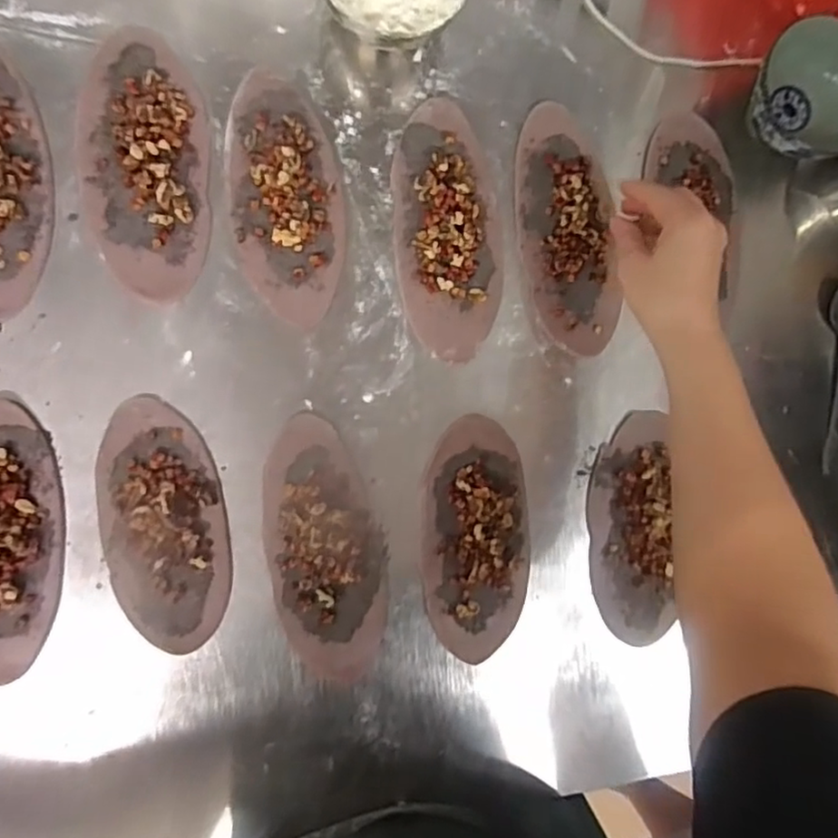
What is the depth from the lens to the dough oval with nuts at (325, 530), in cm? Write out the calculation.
Edge pixels: (299, 412), (351, 684)
Real size across the view: about 21.6 cm
Apparent size = sqrt((351 - 299)^2 + (684 - 412)^2) = 277 px
Focal length: about 620 px
Depth = focal length * real size / apparent size = 620 * 21.6 / 277 = 48.3 cm
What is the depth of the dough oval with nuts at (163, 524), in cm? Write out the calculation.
Edge pixels: (145, 394), (181, 655)
Real size across the view: about 19.8 cm
Apparent size = sqrt((181 - 145)^2 + (655 - 394)^2) = 263 px
Depth = focal length * real size / apparent size = 620 * 19.8 / 263 = 46.7 cm
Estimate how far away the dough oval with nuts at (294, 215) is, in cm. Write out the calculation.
Edge pixels: (278, 74), (299, 329)
Real size across the view: about 20.0 cm
Apparent size = sqrt((299 - 278)^2 + (329 - 74)^2) = 256 px
Depth = focal length * real size / apparent size = 620 * 20.0 / 256 = 48.4 cm
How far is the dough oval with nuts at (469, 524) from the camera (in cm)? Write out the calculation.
Edge pixels: (475, 413), (475, 665)
Real size across the view: about 20.4 cm
Apparent size = 665 - 413 = 252 px
Depth = focal length * real size / apparent size = 620 * 20.4 / 252 = 50.2 cm
